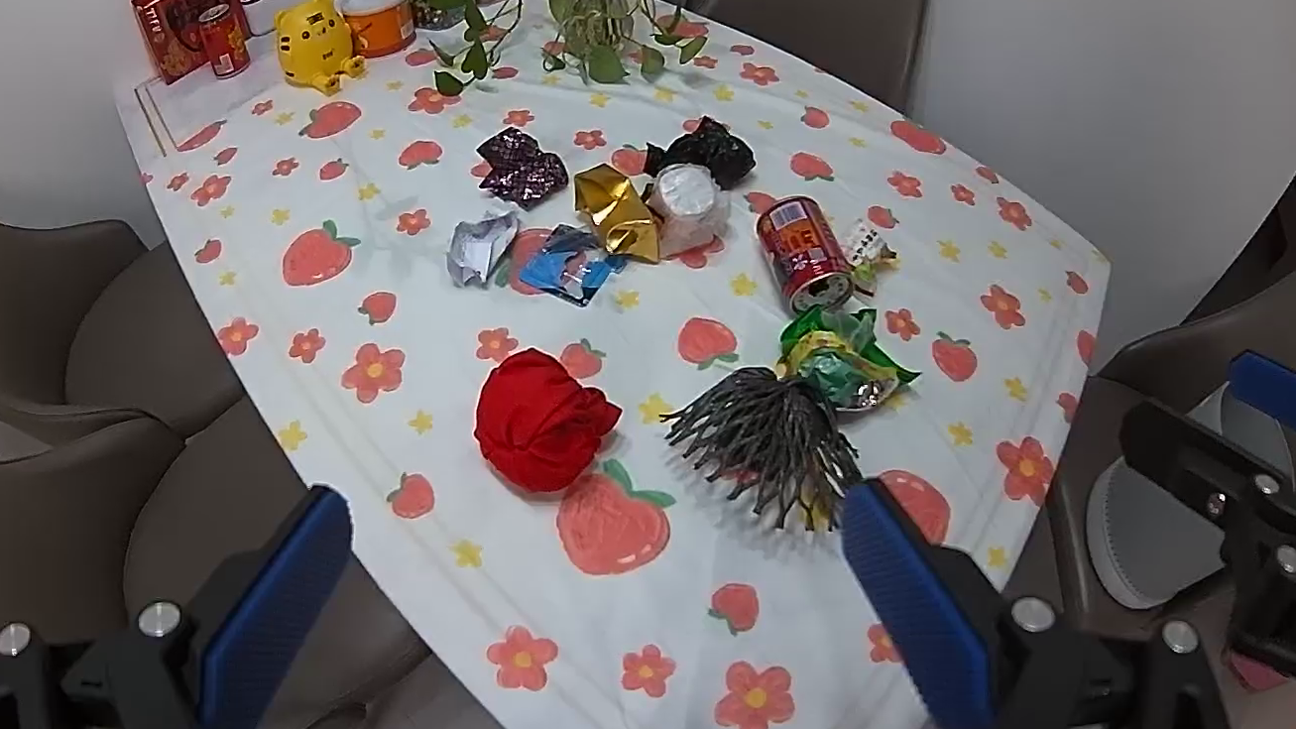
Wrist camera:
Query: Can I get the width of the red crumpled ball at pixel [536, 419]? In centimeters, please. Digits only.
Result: 8.8
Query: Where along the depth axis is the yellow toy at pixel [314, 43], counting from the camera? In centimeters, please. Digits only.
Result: 70.1
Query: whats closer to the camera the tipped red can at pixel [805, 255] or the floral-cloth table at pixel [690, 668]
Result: floral-cloth table
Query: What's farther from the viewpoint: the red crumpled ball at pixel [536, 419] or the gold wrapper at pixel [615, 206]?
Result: gold wrapper
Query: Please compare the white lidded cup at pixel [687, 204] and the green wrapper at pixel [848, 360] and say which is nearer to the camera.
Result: green wrapper
